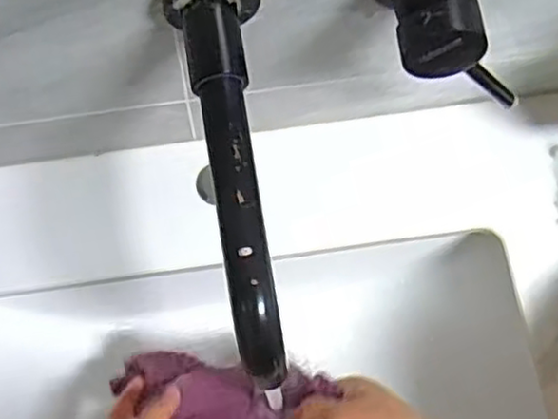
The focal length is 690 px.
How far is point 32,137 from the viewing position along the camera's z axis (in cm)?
52.8

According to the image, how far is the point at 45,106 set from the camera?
476mm

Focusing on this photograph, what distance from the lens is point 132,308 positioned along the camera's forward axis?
2.195ft

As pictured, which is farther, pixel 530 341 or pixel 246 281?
pixel 530 341

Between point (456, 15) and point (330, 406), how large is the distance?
27.1cm

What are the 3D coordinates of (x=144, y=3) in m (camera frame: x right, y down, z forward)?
(-0.076, -0.116, 0.384)

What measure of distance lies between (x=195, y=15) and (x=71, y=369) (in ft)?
1.25

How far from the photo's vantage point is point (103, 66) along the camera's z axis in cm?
44.0

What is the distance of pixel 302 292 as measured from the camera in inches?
26.47

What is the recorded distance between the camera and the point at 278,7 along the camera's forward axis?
0.41 m

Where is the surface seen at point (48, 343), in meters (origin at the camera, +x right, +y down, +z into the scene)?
(-0.205, 0.119, 0.599)

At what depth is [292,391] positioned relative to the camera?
51.2cm

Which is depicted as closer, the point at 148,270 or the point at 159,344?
the point at 148,270

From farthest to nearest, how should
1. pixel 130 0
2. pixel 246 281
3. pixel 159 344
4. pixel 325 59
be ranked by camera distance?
pixel 159 344 → pixel 325 59 → pixel 130 0 → pixel 246 281

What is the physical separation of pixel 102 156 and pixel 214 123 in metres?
0.22

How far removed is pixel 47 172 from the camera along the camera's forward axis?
0.55 metres

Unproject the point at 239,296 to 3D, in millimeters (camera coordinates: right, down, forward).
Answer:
(-19, 42, 330)

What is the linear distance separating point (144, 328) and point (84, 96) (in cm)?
27.7

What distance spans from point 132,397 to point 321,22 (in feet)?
1.03

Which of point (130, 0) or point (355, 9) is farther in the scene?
point (355, 9)

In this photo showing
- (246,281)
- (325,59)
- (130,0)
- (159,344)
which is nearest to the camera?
(246,281)

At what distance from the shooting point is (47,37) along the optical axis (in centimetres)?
40.6
